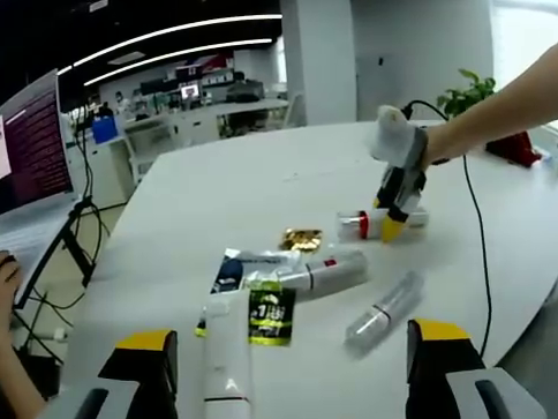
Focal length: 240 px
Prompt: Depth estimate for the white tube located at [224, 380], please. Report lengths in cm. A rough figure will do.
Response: The white tube located at [224, 380] sits about 19 cm away.

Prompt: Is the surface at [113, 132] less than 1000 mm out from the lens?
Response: no

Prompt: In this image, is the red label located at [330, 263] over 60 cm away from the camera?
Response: no

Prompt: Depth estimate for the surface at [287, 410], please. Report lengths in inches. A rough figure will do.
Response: Roughly 7 in from the viewpoint.

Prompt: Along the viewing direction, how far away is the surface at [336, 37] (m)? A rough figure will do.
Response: Looks like 2.39 m.

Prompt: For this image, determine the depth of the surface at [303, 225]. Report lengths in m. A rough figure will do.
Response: That's 0.45 m.

